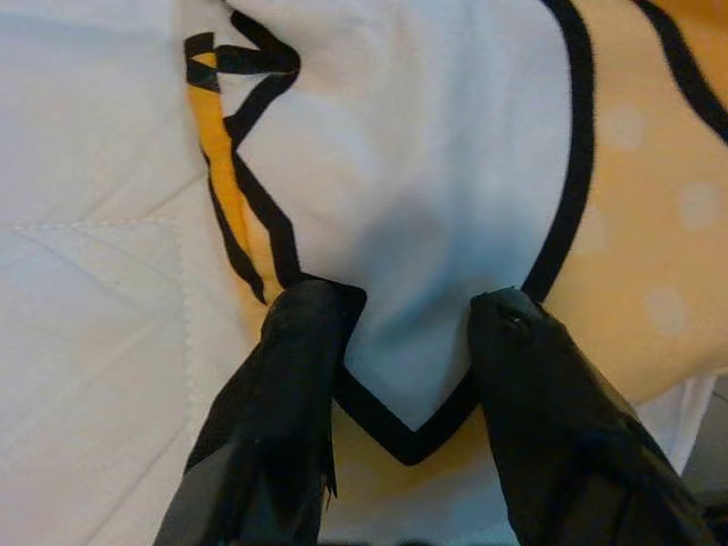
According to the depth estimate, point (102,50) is 13.0 cm from the camera.
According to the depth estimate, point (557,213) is 9.7 cm from the camera.
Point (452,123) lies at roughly 9.5 cm from the camera.
